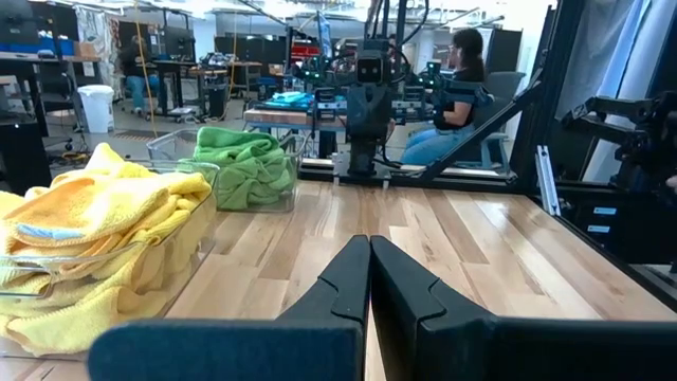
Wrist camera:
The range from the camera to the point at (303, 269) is 43.9 cm.
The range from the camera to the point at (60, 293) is 24.9 cm.
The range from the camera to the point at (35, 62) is 365.9 cm.
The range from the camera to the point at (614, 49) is 254.8 cm.
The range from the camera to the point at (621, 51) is 244.7 cm.
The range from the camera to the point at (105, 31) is 449.1 cm.
